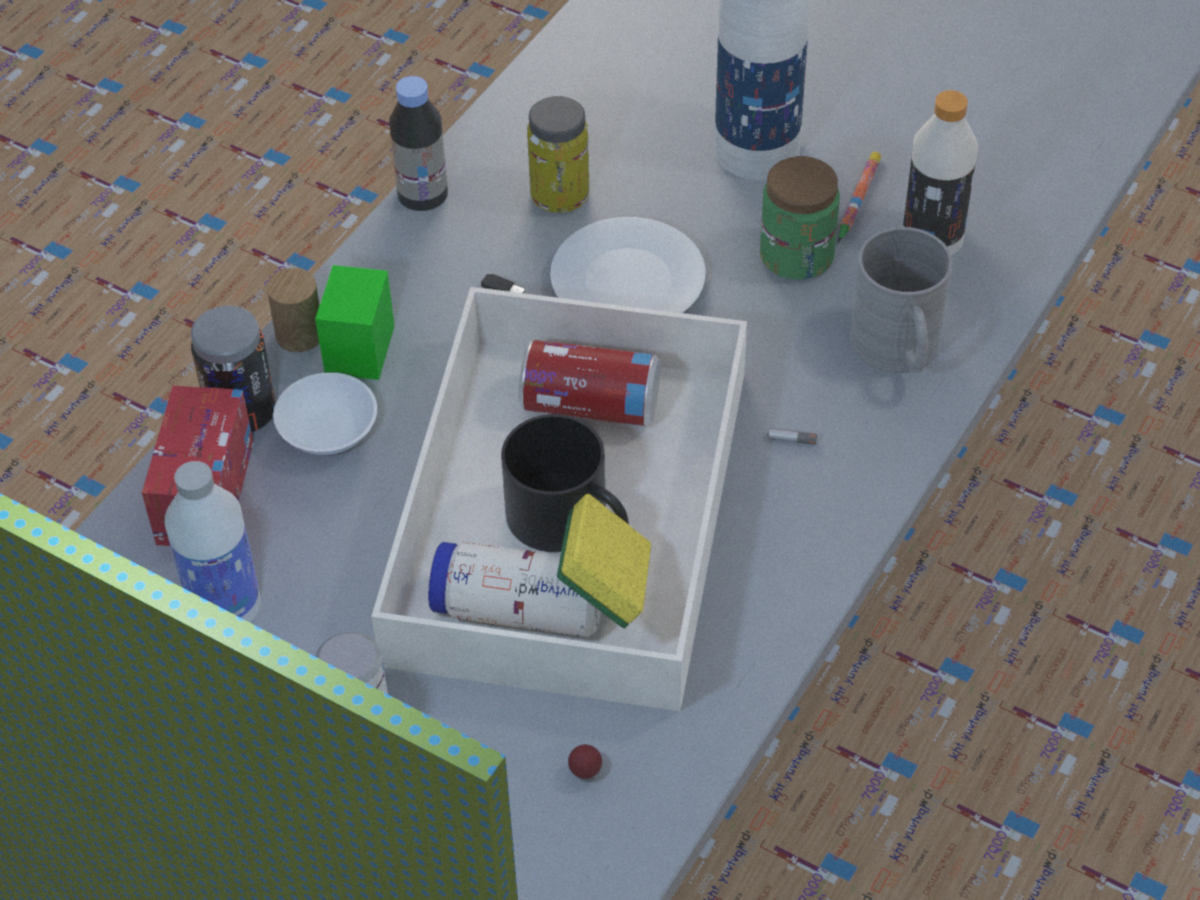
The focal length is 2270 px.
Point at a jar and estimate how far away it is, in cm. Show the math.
Location: (507, 589)
Edges: (430, 575), (581, 597)
Size in pixels = sqrt((581 - 430)^2 + (597 - 575)^2) = 153 px
Actual size: about 13.0 cm
Depth = focal length * actual size / size in pixels = 2270 * 13.0 / 153 = 192.9 cm
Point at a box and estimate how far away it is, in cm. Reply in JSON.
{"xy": [200, 437], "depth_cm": 200.5}
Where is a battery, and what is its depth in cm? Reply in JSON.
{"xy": [792, 436], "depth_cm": 208.4}
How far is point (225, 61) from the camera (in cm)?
355.5
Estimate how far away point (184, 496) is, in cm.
184.7
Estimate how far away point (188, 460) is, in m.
1.989
